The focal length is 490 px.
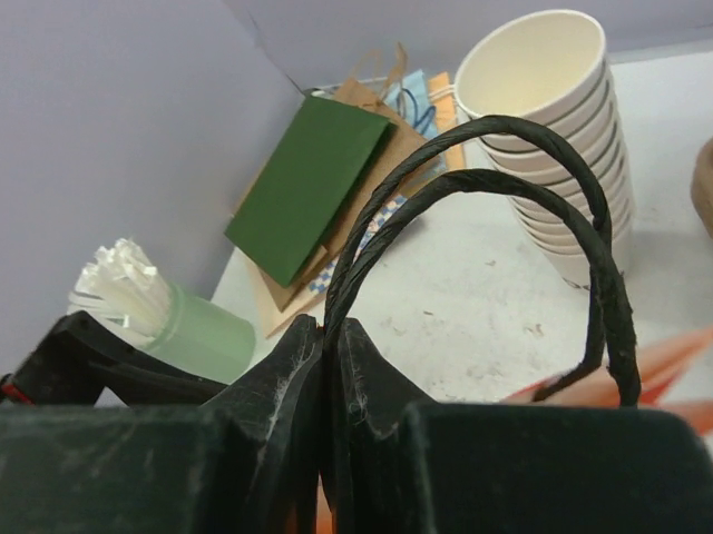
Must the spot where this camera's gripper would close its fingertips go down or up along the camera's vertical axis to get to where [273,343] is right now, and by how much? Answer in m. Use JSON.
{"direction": "down", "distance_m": 0.090}

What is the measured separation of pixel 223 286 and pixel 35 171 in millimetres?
316

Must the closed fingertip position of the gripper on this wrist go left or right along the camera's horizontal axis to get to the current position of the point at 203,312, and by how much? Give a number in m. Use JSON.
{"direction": "left", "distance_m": 0.194}

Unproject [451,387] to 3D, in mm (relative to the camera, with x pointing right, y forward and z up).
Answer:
(102, 523, -129)

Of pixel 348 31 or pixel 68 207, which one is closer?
pixel 68 207

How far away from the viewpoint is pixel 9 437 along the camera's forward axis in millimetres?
31

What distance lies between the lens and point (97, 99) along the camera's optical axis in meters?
0.653

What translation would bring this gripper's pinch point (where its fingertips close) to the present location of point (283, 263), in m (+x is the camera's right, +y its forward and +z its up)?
(-0.092, 0.518, 0.023)

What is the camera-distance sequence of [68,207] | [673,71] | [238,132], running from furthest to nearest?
[238,132] → [68,207] → [673,71]

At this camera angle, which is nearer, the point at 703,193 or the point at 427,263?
the point at 703,193

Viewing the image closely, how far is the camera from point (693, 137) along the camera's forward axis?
1.659 ft

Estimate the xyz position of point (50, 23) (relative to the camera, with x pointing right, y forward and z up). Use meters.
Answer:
(-0.392, 0.595, 0.312)

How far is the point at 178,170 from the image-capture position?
767 millimetres

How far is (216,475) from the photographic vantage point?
3.8cm

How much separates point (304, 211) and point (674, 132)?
443 mm

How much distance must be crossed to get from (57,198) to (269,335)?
0.343 metres

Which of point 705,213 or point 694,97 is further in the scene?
point 694,97

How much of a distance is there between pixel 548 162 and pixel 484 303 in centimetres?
26.4

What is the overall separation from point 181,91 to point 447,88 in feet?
1.351

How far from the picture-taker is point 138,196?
2.365 ft

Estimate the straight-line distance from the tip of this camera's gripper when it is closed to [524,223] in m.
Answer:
0.291

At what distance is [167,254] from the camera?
0.773 m

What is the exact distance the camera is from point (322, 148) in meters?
0.704

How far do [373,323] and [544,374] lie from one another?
0.692 ft

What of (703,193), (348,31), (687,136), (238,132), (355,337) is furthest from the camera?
(238,132)

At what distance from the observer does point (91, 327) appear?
288 millimetres

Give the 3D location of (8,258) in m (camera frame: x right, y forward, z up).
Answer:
(-0.446, 0.594, 0.011)
